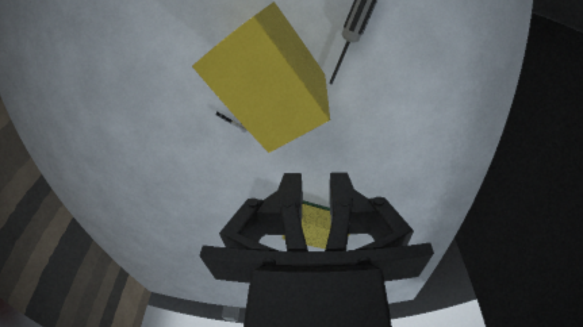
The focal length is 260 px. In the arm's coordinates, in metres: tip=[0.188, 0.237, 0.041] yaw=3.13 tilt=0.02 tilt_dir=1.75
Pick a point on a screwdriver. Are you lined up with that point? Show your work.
Screwdriver: pixel (357, 19)
Where the gripper would land: (314, 121)
Gap right in the image ≈ 0.037 m
Gap up in the image ≈ 0.059 m
Image right, in the arm's axes = (cos(yaw), sin(yaw)) = (cos(3.13), sin(3.13)) = (-1.000, 0.012)
Image up, in the arm's axes = (-sin(yaw), cos(yaw)) = (-0.012, -1.000)
Move = gap right × image right + gap up × image up = 0.037 × (-1.000, 0.012) + 0.059 × (-0.012, -1.000) = (-0.038, -0.059) m
Goal = tip + move = (0.188, 0.237) + (-0.038, -0.059) = (0.150, 0.178) m
Distance to move = √((-0.038)² + (-0.059)²) = 0.070 m
Lined up (within 0.02 m)? 0.070 ≥ 0.02, so no
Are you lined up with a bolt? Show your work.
Bolt: pixel (231, 122)
Where the gripper would land: (314, 121)
Gap right in the image ≈ -0.091 m
Gap up in the image ≈ -0.049 m
Image right, in the arm's axes = (cos(yaw), sin(yaw)) = (cos(3.13), sin(3.13)) = (-1.000, 0.012)
Image up, in the arm's axes = (-sin(yaw), cos(yaw)) = (-0.012, -1.000)
Move = gap right × image right + gap up × image up = -0.091 × (-1.000, 0.012) + (-0.049) × (-0.012, -1.000) = (0.092, 0.048) m
Goal = tip + move = (0.188, 0.237) + (0.092, 0.048) = (0.280, 0.285) m
Distance to move = √(0.092² + 0.048²) = 0.104 m
Lined up (within 0.02 m)? 0.104 ≥ 0.02, so no
